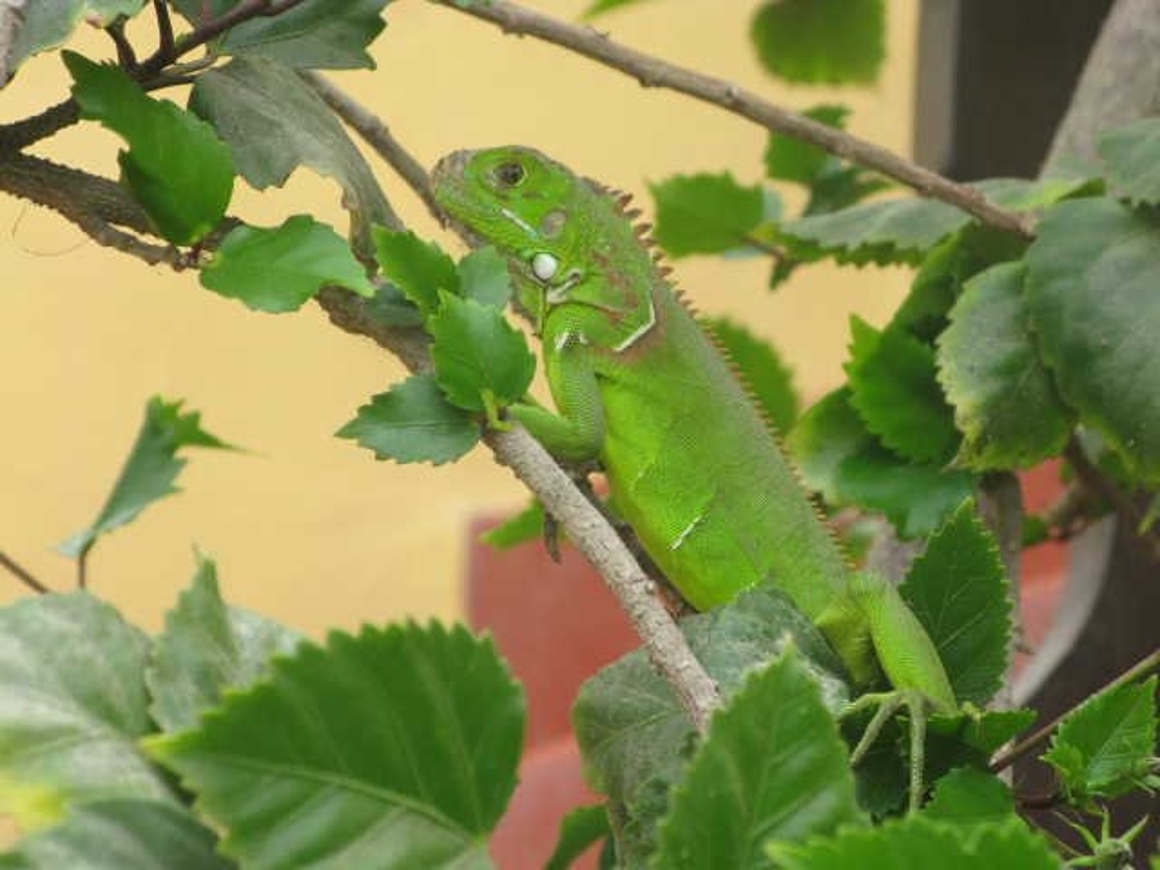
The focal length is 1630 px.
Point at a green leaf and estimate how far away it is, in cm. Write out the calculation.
Location: (651, 707)
Opposite edges: (582, 754), (807, 620)
Span in the image = √((807 - 582)² + (754 - 620)²) = 262 px
Actual span ≈ 6.5 cm
Depth = focal length · actual span / span in the image = 1630 · 6.5 / 262 = 40.4 cm
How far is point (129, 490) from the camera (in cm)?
49.9
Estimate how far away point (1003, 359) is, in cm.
53.2
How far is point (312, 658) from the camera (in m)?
0.315
